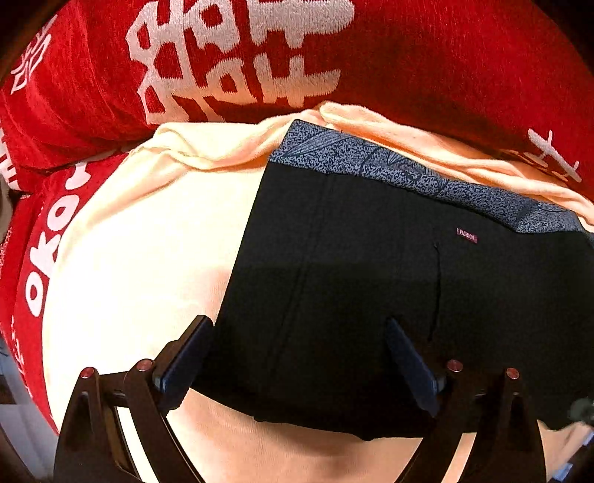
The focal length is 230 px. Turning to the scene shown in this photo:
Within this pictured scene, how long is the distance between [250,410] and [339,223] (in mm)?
125

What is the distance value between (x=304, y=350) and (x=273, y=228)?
7.8 centimetres

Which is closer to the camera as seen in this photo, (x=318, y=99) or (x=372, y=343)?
(x=372, y=343)

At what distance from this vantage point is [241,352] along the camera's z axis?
0.116 meters

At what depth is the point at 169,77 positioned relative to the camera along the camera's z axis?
0.125 meters

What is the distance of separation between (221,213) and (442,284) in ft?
0.533

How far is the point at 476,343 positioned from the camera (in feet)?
0.353

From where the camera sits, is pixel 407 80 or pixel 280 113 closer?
pixel 407 80

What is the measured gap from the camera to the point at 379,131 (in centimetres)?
16.2

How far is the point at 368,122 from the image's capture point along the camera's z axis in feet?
0.529

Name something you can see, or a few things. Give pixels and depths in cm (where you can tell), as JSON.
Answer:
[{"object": "cream sheet", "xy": [141, 241], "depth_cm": 16.0}, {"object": "blue-grey patterned waistband", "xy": [408, 174], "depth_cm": 15.1}, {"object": "red blanket", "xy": [92, 74]}]

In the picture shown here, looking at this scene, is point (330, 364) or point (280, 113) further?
point (280, 113)

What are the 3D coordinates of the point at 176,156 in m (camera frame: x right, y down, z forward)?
(-0.105, -0.082, 0.166)

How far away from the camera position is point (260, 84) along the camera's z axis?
14.5cm

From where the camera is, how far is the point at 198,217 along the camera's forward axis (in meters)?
0.162

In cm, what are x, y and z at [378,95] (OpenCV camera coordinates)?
(6.4, -12.3, 14.2)

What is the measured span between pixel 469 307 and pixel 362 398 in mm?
92

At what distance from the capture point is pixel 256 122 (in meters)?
0.185
